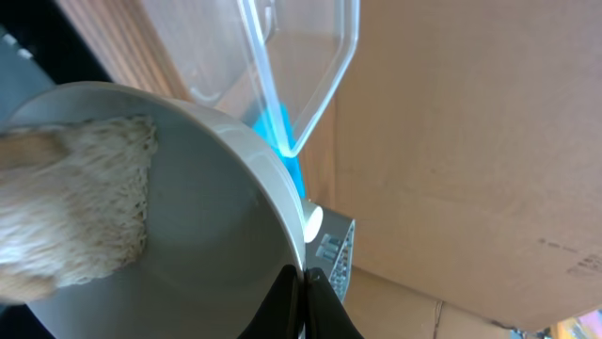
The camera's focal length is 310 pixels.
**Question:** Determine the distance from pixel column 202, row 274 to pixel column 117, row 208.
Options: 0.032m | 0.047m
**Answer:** 0.047m

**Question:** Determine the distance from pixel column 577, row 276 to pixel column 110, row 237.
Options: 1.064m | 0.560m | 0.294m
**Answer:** 1.064m

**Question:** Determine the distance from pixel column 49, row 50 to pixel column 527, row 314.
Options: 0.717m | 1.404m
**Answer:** 1.404m

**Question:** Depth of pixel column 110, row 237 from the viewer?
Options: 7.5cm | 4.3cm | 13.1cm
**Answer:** 13.1cm

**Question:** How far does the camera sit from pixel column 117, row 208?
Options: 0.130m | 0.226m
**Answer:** 0.130m

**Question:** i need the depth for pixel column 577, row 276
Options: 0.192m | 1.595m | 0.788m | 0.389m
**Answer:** 0.788m

